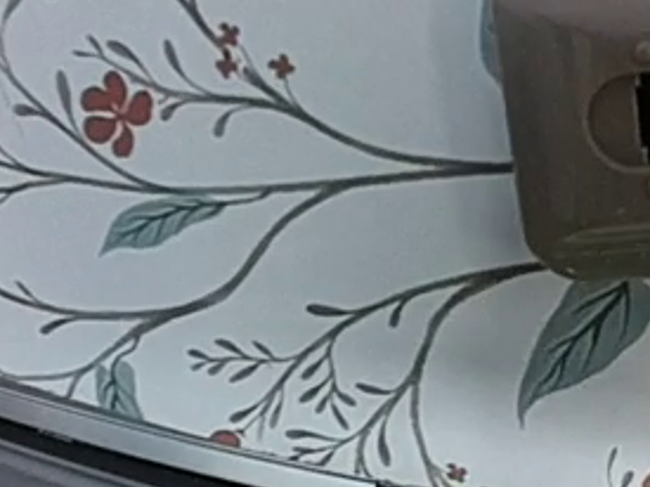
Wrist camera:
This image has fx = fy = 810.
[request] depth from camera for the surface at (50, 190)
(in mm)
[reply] ~159 mm.
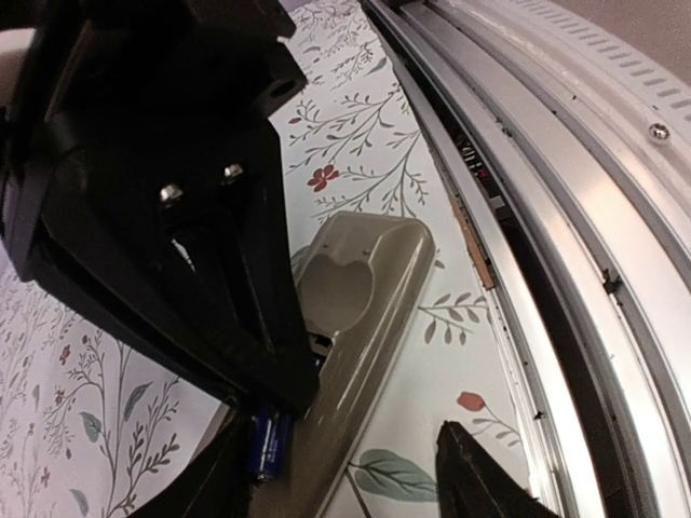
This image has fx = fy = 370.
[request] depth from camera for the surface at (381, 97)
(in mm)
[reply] ~221 mm.
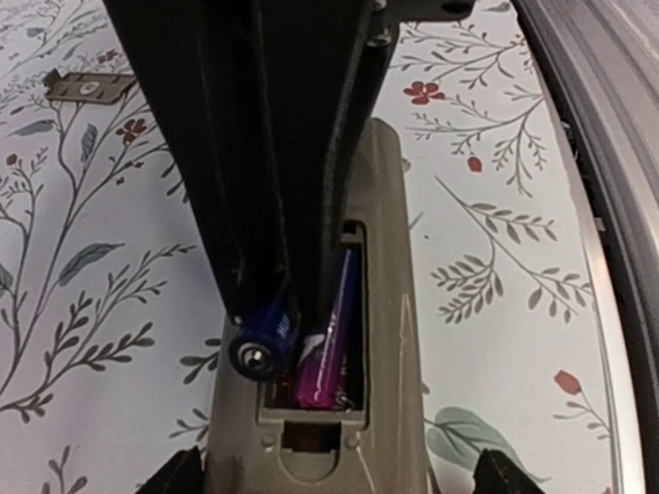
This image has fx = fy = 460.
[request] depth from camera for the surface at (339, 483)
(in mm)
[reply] ~85 mm.
